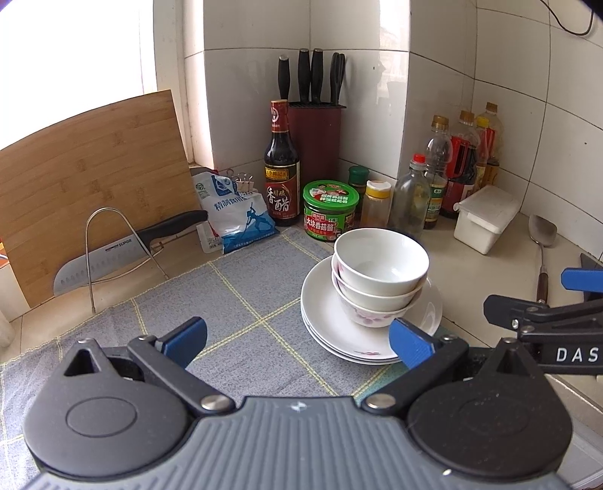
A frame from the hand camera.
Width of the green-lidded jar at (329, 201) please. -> Just about 93 mm.
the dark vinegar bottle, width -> It's about 62 mm across.
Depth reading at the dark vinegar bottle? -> 486 mm or so.
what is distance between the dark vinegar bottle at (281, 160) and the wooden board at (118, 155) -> roughly 285 mm
